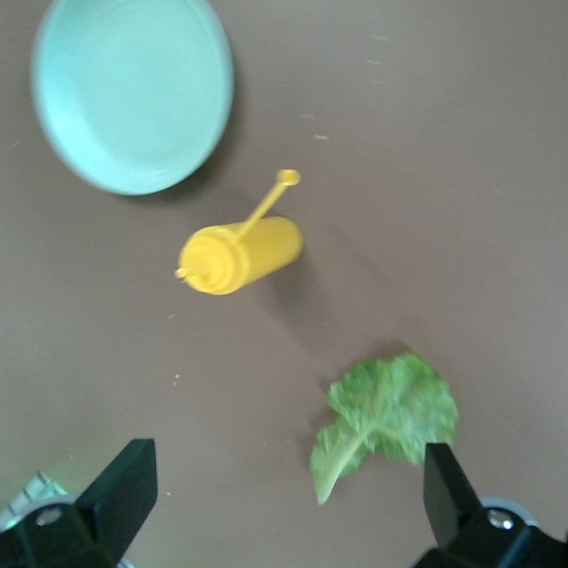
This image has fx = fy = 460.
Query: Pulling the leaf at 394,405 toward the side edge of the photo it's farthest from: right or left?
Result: left
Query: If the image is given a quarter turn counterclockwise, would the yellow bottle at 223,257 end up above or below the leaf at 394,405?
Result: below
